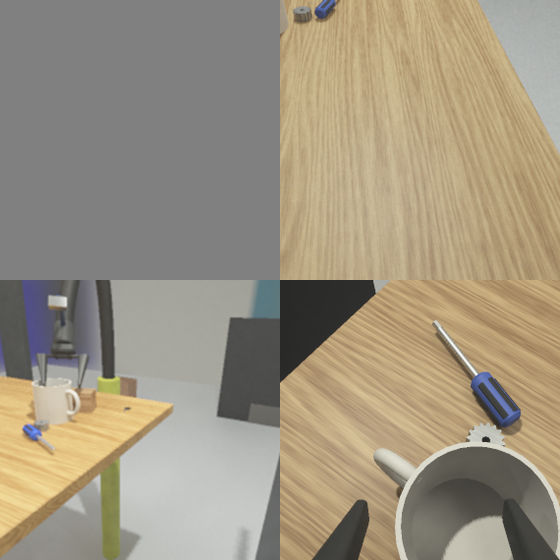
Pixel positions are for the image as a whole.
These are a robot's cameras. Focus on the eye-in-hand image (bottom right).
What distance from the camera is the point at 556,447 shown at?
26.0 cm

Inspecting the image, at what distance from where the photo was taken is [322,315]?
0.74 m

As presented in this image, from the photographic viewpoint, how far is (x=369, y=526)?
241mm

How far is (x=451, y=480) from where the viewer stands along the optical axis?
24.9 centimetres

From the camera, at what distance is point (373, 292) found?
2.784 ft

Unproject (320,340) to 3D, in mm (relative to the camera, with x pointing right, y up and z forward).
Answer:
(-247, 199, 786)

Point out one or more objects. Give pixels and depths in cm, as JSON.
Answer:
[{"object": "mug", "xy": [468, 525], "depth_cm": 23.4}, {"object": "screwdriver", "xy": [485, 387], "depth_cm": 26.2}, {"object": "gear", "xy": [485, 434], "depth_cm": 25.0}]

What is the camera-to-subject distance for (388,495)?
0.821ft

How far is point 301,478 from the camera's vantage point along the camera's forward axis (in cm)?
25.9

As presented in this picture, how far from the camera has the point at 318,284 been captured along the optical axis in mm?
683
